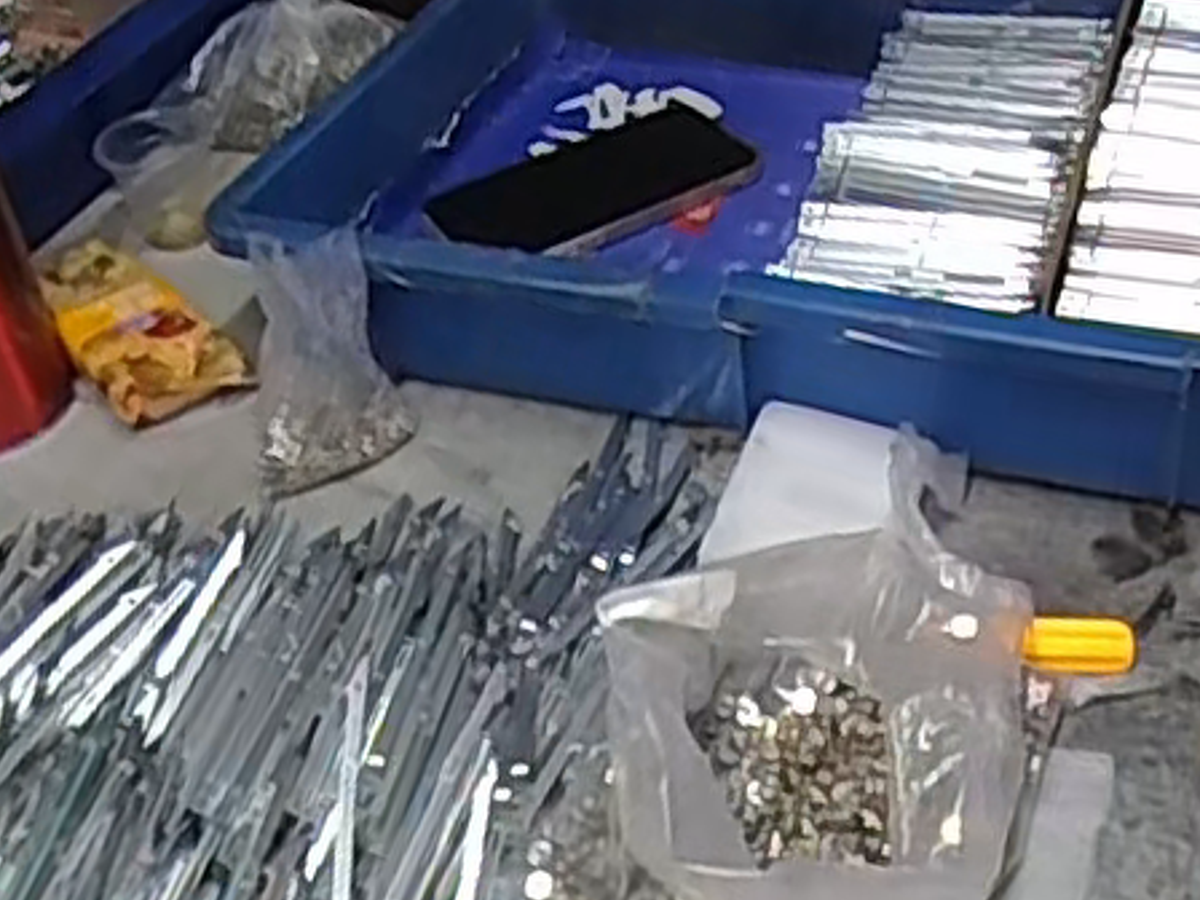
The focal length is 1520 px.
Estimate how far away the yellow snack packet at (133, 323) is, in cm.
62.2
